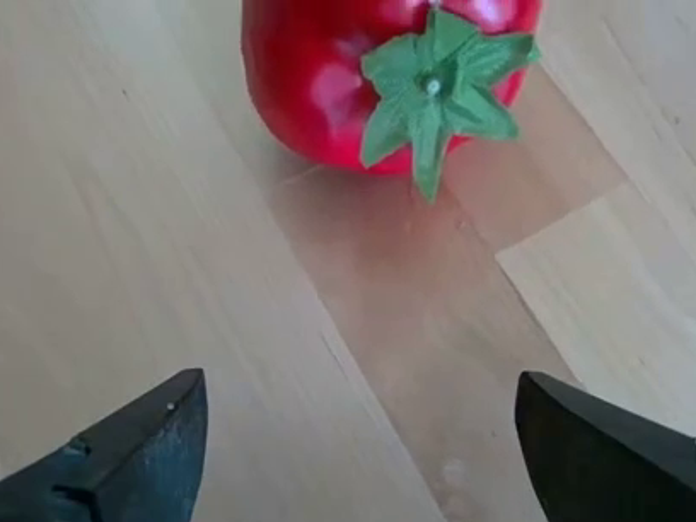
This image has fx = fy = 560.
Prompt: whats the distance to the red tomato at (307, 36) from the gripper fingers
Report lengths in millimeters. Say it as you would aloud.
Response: Seventy-four millimetres.

